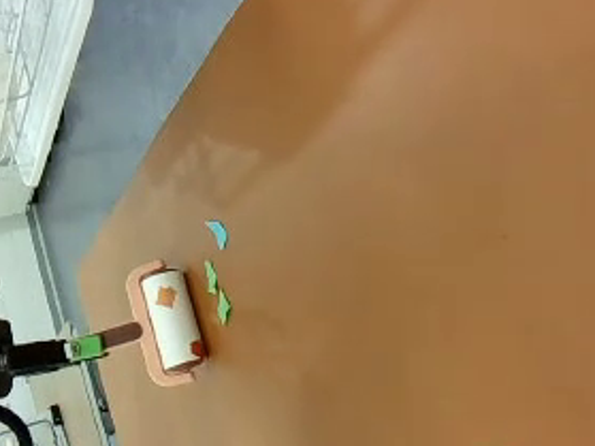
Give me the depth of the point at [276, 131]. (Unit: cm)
64.9 cm
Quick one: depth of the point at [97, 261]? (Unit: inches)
50.6 in
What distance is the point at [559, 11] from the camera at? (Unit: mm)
363 mm
